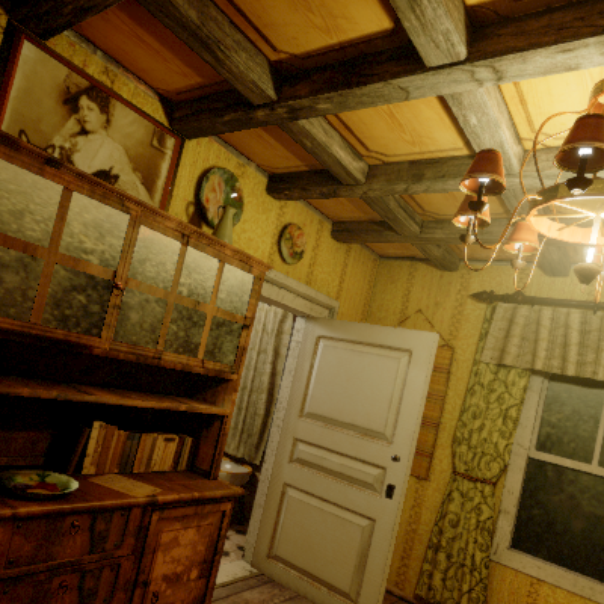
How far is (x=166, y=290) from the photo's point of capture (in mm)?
2247

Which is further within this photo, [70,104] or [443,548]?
[443,548]

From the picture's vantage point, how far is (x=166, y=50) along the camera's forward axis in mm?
2294

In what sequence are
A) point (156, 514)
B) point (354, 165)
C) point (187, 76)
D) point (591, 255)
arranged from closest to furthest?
point (591, 255)
point (156, 514)
point (187, 76)
point (354, 165)

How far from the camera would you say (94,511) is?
1864 mm

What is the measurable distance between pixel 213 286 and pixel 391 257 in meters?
2.60

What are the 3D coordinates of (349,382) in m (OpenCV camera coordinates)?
(0.36, 0.63, 3.63)

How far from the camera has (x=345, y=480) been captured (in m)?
3.46

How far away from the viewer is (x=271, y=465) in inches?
153

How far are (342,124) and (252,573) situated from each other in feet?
10.7

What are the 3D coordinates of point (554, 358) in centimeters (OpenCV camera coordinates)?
(182, 43, 351)

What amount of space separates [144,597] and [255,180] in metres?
2.53

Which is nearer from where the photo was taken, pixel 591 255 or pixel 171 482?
pixel 591 255

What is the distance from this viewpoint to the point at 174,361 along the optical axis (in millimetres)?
2302

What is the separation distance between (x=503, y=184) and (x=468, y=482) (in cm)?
275

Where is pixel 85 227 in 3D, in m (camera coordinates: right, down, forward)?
(-0.83, -0.28, 1.87)

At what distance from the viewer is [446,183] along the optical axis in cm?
268

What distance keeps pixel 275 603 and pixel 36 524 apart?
220 cm

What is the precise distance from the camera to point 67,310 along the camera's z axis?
183 cm

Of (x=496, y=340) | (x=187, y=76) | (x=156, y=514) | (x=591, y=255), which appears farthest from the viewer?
(x=496, y=340)

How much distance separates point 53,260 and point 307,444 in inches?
99.1

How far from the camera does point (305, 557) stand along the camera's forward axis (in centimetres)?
345
